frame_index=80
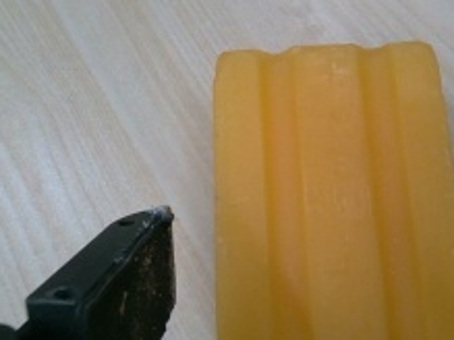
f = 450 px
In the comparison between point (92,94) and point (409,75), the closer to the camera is point (409,75).
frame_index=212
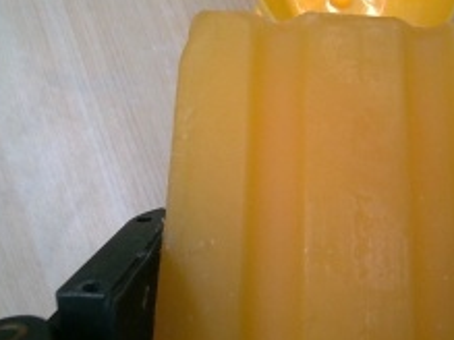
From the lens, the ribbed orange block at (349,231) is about 7.4 centimetres away.
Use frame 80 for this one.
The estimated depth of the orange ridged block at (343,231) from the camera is 12.2 centimetres.
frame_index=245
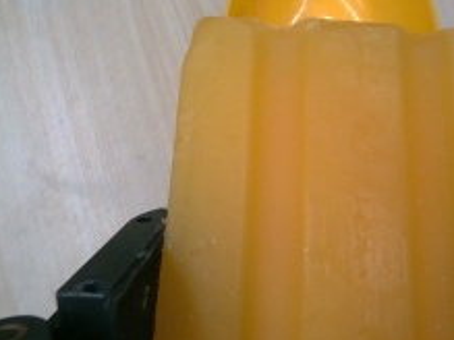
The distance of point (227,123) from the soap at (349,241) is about 3.1 centimetres.
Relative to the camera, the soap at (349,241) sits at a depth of 7.4 centimetres.
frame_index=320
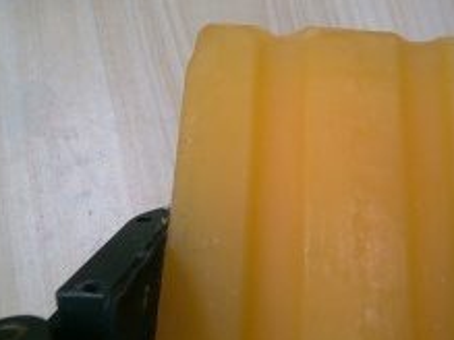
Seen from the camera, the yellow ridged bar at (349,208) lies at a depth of 7.1 centimetres.
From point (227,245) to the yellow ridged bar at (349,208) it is 2.2 centimetres.
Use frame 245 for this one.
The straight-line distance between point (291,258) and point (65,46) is 19.0 centimetres.
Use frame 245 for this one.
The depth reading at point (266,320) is 7.3 centimetres.
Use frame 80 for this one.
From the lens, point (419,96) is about 13.0 centimetres away.
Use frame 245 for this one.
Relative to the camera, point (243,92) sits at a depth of 8.6 centimetres.
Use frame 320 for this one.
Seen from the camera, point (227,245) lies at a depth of 7.7 centimetres.
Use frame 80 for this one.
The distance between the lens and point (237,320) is 11.9 centimetres.
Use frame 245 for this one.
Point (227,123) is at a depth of 8.4 centimetres.
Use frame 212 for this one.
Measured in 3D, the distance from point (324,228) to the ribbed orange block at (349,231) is 0.4 centimetres.
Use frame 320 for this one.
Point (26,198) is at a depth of 20.6 centimetres.
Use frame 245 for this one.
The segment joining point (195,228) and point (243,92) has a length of 2.7 centimetres.
